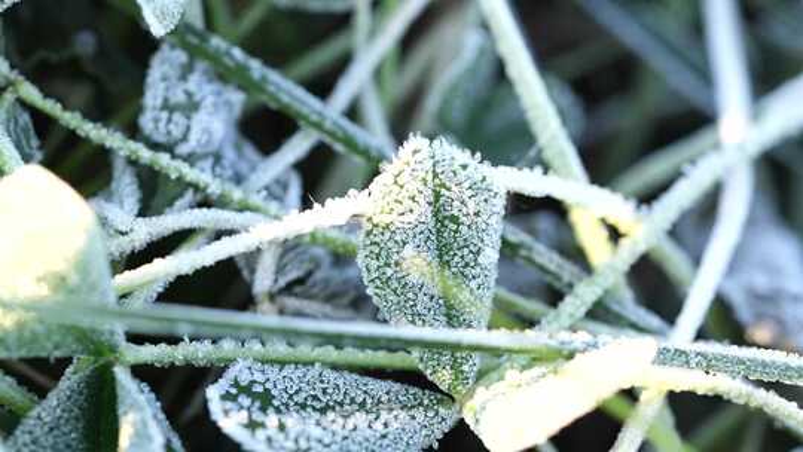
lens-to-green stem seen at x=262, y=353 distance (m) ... 0.136
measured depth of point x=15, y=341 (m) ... 0.126
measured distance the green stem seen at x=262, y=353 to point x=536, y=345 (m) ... 0.021
